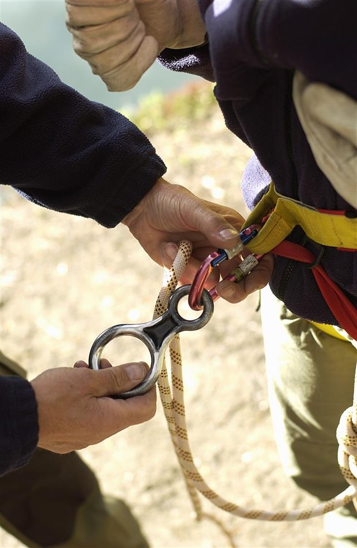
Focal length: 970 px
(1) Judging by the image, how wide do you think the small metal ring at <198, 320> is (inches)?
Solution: The small metal ring at <198, 320>: about 1.8in.
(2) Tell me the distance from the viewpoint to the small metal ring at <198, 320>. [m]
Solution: Around 0.967m.
